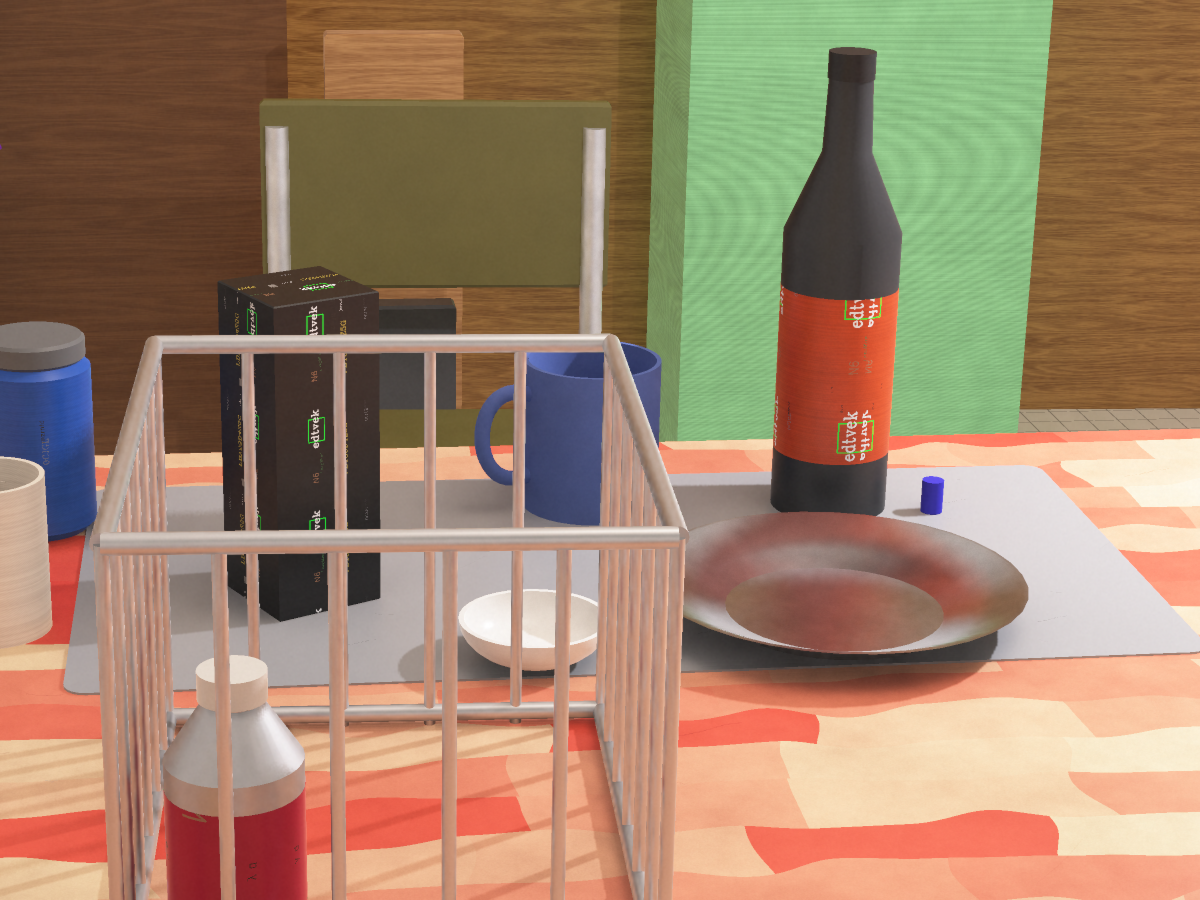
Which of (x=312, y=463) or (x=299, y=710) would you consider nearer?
(x=299, y=710)

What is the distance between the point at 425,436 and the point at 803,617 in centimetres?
30.0

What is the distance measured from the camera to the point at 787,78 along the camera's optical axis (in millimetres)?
3945

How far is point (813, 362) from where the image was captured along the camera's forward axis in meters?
1.57

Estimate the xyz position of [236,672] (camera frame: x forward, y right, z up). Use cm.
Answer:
(103.8, -15.3, -9.4)

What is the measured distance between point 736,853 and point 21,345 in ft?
1.93

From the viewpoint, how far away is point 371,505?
1.44 m

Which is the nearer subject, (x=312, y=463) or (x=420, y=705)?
(x=420, y=705)

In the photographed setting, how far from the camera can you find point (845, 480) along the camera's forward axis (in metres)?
1.60

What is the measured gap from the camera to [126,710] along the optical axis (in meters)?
1.04

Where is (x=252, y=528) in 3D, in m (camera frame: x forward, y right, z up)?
(1.258, -0.177, -0.040)

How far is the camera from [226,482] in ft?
4.77

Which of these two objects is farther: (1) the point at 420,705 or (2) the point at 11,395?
(2) the point at 11,395

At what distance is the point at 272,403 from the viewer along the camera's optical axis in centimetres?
138.6

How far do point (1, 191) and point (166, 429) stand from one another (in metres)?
0.43

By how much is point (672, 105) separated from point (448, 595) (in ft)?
10.40

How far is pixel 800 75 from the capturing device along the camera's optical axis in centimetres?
394.7
